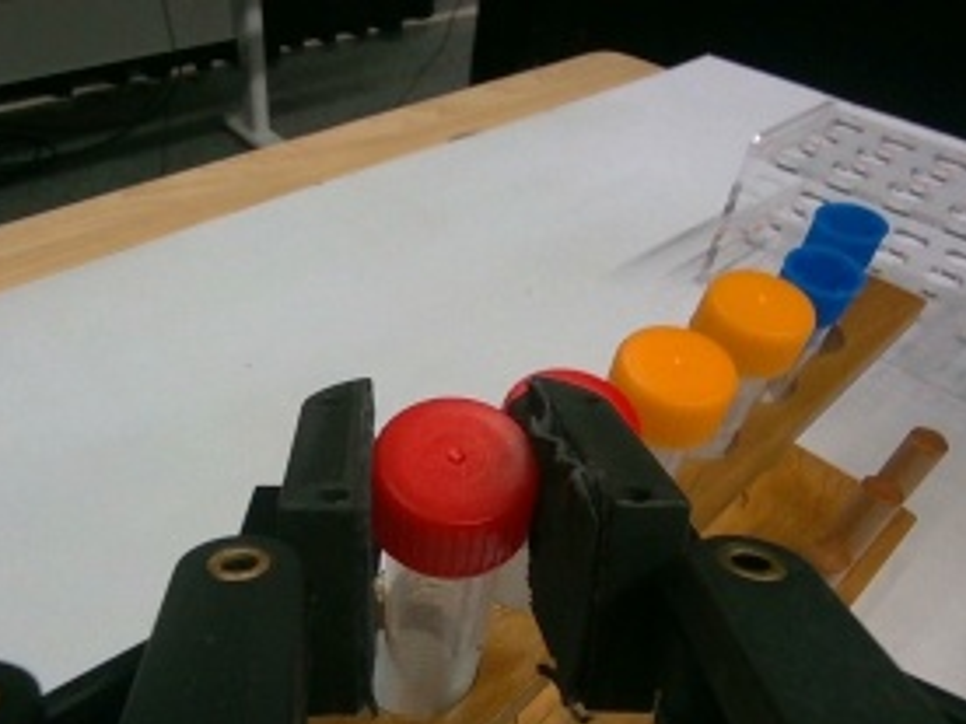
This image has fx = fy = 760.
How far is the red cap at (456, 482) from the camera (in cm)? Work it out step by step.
Actual span ≈ 2.3 cm
Edges: (456, 400), (456, 575)
Span in pixels = 575 − 400 = 175 px
Depth = focal length × actual span ÷ span in pixels = 760 × 2.3 ÷ 175 = 10.0 cm
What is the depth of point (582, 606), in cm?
7.8
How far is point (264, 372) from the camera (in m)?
0.318
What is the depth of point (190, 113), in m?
1.980
